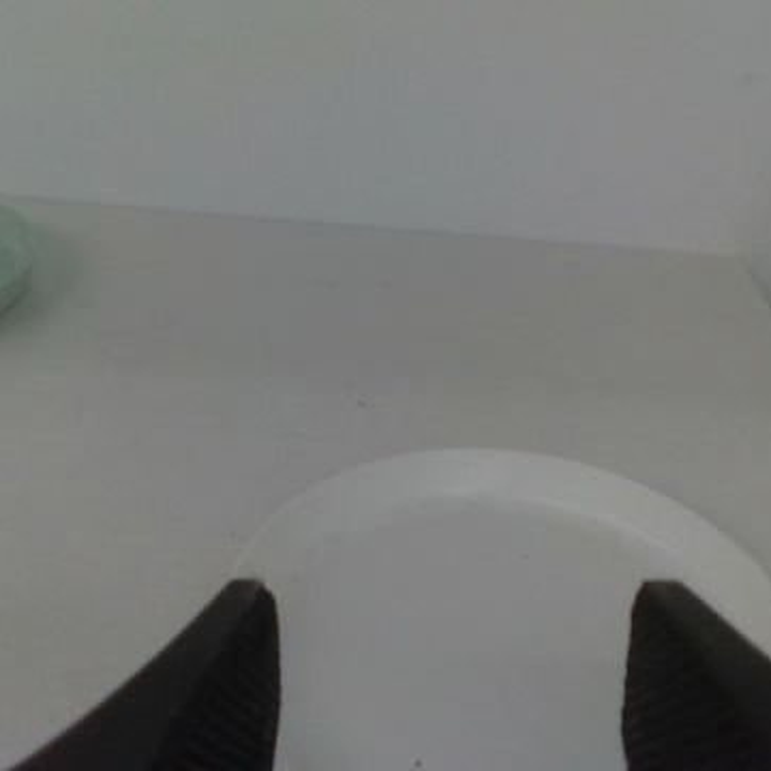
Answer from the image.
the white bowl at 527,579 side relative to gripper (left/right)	right
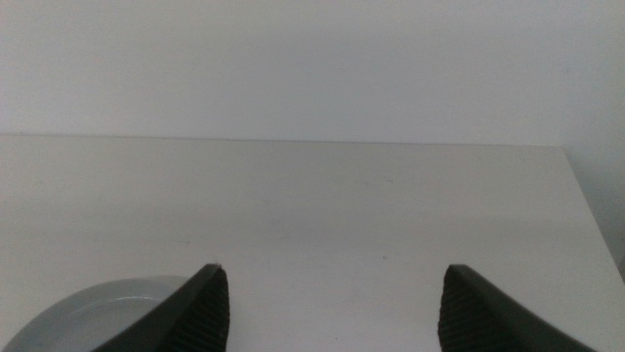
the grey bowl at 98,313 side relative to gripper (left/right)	left
